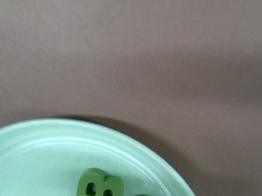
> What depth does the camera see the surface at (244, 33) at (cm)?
20.7 cm
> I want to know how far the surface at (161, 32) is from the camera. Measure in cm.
21.1 cm
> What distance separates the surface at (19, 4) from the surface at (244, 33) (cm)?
14.4 cm
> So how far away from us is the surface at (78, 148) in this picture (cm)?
22.2 cm
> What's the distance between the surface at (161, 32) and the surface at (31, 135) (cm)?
10.7 cm
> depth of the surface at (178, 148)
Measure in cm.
22.1 cm
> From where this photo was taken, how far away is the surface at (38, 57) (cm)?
22.1 cm
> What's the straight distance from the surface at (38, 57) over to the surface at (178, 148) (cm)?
11.2 cm
